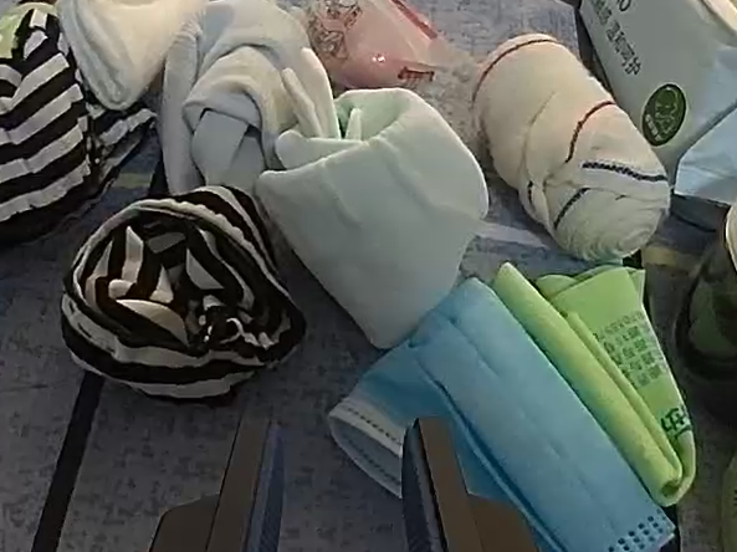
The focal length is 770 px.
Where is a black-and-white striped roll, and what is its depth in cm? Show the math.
Position in the image: (177, 302)
Opposite edges: (66, 345), (276, 259)
Apparent size = √((276 − 66)² + (345 − 259)²) = 227 px
Real size ≈ 6.1 cm
Distance = focal length × real size ÷ apparent size = 770 × 6.1 ÷ 227 = 20.7 cm
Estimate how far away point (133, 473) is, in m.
0.186
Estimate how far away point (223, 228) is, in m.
0.205
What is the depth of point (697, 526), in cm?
18.9
